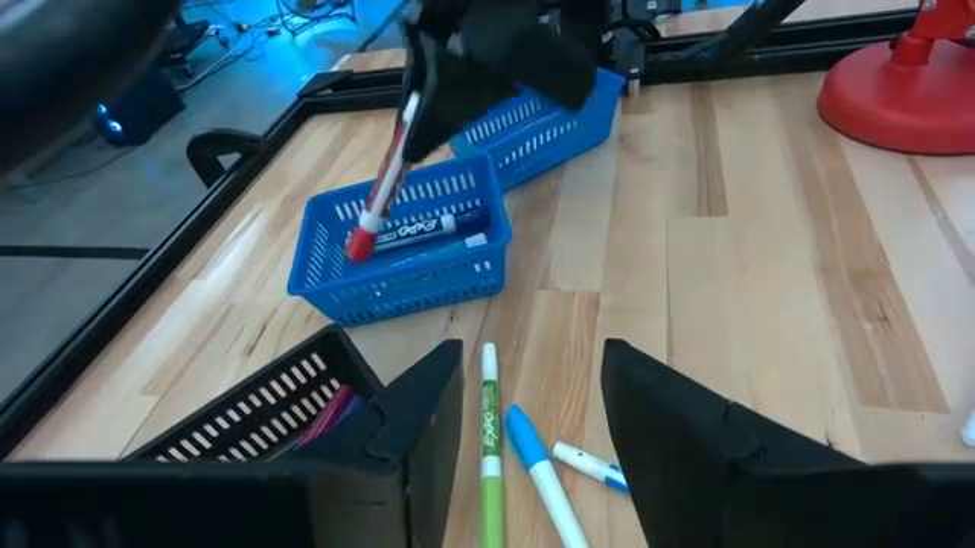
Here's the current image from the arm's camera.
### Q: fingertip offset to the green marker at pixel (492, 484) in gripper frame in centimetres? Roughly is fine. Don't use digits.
Left: one centimetre, down: thirteen centimetres and forward: eleven centimetres

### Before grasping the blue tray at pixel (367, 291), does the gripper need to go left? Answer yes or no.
Yes

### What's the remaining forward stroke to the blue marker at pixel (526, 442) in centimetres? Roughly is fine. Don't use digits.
Twelve centimetres

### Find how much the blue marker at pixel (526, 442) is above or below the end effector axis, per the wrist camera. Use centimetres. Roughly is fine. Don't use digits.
Down: twelve centimetres

